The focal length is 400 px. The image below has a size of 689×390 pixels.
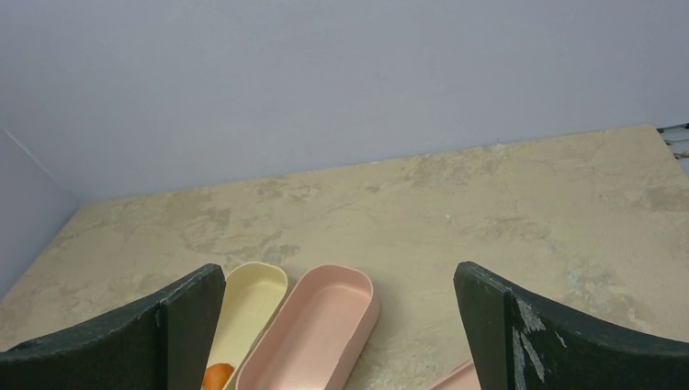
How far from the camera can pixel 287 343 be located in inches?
18.48

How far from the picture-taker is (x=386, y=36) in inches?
21.65

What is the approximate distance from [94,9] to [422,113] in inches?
20.37

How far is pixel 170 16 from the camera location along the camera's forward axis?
58.4cm

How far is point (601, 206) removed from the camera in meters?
0.486

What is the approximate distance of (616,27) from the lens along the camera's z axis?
492 mm

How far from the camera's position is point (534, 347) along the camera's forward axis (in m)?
0.087

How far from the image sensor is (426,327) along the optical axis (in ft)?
1.450

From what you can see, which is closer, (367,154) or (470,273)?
(470,273)

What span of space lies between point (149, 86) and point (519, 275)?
25.02 inches

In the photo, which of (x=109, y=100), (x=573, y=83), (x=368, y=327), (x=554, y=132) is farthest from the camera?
(x=109, y=100)

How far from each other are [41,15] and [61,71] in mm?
93

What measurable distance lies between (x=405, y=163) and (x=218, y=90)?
32.9 cm

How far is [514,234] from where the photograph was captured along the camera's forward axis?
1.621 feet

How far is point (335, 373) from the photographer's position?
1.290 feet

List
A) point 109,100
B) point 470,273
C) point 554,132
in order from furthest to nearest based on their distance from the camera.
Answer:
point 109,100 → point 554,132 → point 470,273

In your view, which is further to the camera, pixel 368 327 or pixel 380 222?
pixel 380 222

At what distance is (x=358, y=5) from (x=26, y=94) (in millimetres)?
641

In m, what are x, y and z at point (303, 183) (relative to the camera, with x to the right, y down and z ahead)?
(-0.072, -0.019, 0.706)

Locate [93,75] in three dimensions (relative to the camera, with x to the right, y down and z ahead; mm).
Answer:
(-428, -203, 678)

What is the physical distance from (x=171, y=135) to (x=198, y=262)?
25.4cm

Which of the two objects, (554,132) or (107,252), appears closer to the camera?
(554,132)

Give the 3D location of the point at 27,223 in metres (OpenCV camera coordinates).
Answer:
(-0.657, 0.059, 0.815)
